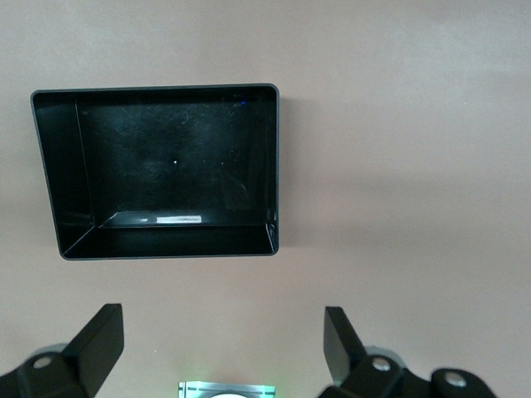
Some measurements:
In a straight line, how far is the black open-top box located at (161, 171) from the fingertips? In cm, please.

43.9 cm

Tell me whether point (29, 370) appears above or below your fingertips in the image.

below

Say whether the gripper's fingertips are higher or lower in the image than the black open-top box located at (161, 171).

lower

